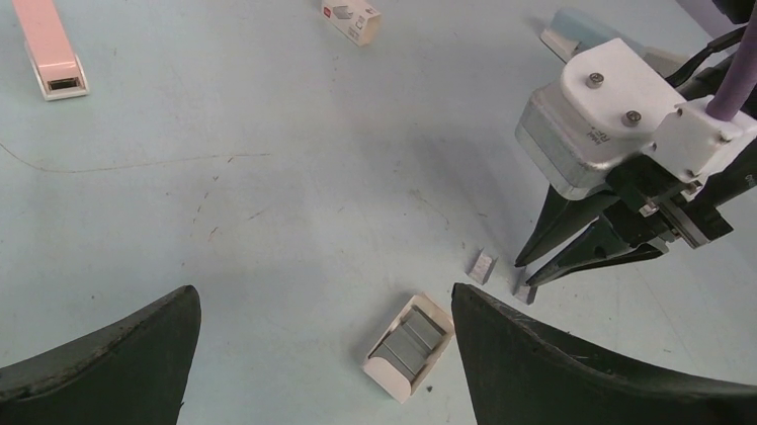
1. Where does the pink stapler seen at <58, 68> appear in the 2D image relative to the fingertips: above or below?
above
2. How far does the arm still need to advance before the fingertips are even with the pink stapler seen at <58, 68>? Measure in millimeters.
approximately 174 mm
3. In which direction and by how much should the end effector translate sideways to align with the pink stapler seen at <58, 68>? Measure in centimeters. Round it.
17 cm to the left
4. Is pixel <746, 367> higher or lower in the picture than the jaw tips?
lower
